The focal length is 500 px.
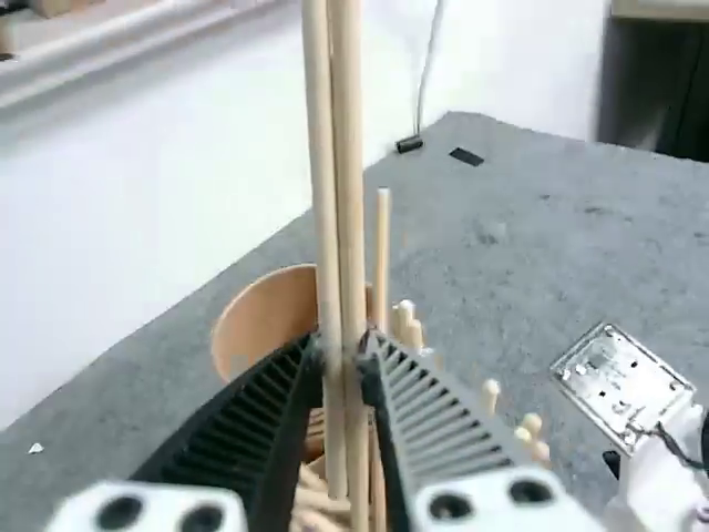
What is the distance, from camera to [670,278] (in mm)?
422

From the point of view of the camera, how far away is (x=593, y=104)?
108.2 centimetres

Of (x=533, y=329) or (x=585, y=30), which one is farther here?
(x=585, y=30)

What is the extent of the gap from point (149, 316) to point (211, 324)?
0.216ft

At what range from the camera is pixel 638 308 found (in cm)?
40.4

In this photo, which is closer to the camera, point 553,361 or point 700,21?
point 553,361

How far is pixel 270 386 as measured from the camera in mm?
106

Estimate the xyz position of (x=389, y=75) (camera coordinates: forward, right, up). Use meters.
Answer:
(0.614, 0.042, 0.231)

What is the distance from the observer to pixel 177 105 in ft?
1.446

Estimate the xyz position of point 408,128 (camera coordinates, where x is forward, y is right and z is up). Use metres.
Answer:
(0.674, 0.072, 0.184)

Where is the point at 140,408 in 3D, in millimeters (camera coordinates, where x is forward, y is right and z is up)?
(419, -179, -120)

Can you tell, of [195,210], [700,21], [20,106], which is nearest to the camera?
[20,106]

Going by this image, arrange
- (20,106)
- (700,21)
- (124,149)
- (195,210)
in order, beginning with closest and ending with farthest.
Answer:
(20,106) < (124,149) < (195,210) < (700,21)

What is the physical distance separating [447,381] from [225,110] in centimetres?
43.2

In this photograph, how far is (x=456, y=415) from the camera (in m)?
0.093

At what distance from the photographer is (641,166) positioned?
546 millimetres

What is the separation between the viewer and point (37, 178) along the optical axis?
1.255 ft

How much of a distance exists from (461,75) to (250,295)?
1.961 ft

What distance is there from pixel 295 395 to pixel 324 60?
6.9 centimetres

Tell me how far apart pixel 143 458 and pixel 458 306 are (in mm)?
281

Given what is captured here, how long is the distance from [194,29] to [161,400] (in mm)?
305

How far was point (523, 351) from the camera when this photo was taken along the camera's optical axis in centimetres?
39.1

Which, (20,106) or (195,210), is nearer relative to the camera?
(20,106)
